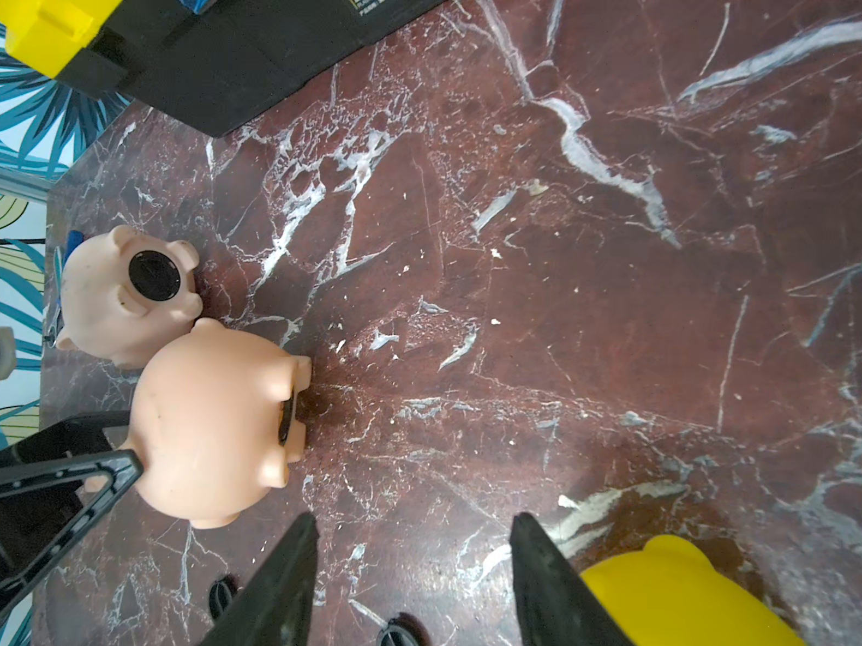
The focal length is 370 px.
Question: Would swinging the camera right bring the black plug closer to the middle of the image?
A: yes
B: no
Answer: B

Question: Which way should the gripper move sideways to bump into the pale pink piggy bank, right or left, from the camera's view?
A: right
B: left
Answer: B

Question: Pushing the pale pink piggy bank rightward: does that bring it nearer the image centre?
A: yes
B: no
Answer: A

